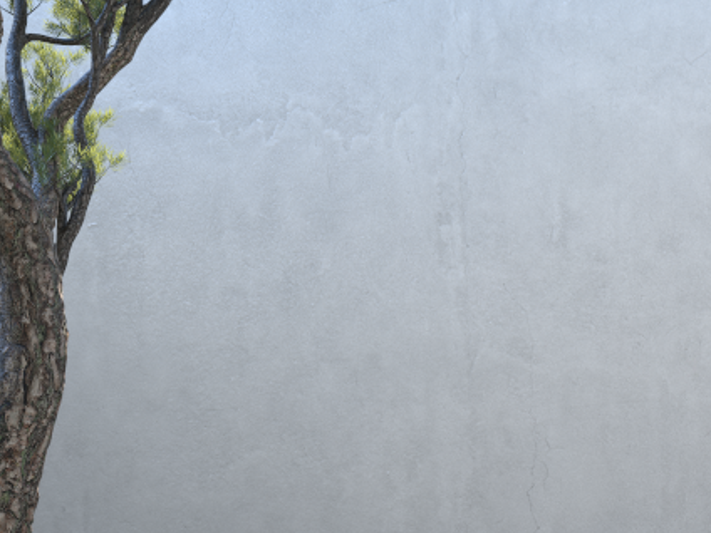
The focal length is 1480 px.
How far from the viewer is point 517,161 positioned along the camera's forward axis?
5.74 m

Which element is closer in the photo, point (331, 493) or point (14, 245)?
point (14, 245)

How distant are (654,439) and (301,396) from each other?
1.37 meters

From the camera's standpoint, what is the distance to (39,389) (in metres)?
2.84

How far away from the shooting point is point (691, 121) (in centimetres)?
569

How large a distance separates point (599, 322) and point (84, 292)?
78.7 inches

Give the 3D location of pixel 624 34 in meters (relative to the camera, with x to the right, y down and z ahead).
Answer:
(1.04, -0.90, 5.75)

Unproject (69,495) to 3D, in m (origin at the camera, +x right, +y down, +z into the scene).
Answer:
(-1.11, 0.89, 5.79)

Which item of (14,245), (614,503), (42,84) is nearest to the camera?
(14,245)

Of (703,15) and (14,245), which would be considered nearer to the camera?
(14,245)

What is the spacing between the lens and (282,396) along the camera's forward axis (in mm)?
5748

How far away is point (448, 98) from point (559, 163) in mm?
498

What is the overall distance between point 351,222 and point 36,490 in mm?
3083

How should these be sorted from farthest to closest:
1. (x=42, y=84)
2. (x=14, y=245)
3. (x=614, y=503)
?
1. (x=614, y=503)
2. (x=42, y=84)
3. (x=14, y=245)

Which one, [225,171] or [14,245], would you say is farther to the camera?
[225,171]

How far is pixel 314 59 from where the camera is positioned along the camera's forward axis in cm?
585

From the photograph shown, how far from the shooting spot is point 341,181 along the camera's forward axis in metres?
5.80

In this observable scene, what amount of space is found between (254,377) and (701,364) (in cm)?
173

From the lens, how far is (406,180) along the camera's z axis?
578 cm

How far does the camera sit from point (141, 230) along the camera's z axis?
5.85m

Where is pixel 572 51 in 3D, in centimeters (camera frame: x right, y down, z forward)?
(84, -83, 576)

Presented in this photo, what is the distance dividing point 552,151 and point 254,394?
1.49 m

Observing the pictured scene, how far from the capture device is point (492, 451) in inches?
223
